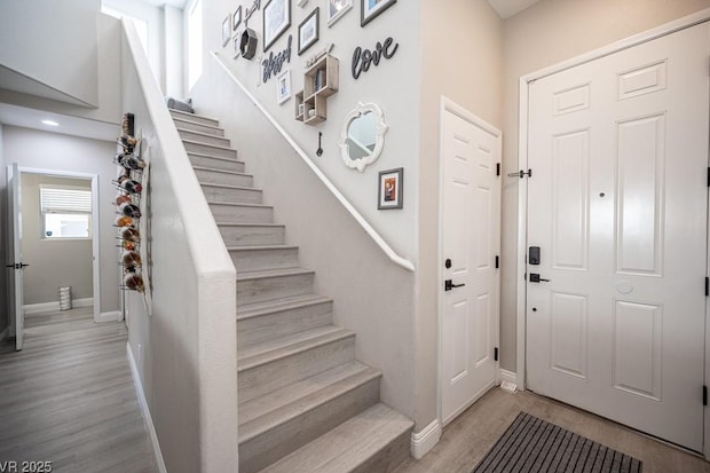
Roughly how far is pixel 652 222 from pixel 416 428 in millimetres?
1874

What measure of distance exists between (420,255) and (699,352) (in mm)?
1649

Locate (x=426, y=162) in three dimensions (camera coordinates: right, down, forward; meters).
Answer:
(0.41, -0.43, 1.72)

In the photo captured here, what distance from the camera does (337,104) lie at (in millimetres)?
2193

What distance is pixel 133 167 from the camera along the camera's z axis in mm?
1824

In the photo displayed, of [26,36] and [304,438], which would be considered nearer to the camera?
[304,438]

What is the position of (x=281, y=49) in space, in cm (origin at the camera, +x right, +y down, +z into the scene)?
(-70, -178, 286)

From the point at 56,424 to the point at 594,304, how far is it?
3.70m

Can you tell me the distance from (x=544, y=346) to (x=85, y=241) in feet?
23.0

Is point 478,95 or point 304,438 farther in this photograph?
point 478,95

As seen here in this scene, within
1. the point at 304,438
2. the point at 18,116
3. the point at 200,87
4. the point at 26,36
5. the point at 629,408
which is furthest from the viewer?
the point at 200,87

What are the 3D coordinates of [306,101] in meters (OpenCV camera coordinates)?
(-0.38, -1.05, 2.32)

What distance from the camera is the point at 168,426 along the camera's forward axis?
138 cm

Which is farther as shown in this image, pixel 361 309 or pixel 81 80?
pixel 81 80

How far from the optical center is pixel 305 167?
8.00 ft

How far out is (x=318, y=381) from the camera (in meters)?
1.75

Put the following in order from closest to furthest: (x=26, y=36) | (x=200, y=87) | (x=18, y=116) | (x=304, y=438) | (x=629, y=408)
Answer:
1. (x=304, y=438)
2. (x=629, y=408)
3. (x=26, y=36)
4. (x=18, y=116)
5. (x=200, y=87)

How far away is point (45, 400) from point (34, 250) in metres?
3.95

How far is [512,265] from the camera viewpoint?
239cm

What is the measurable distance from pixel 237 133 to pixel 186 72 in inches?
130

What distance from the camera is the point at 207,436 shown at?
922 millimetres

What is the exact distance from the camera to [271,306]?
2005 mm

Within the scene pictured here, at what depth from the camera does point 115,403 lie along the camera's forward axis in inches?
87.9
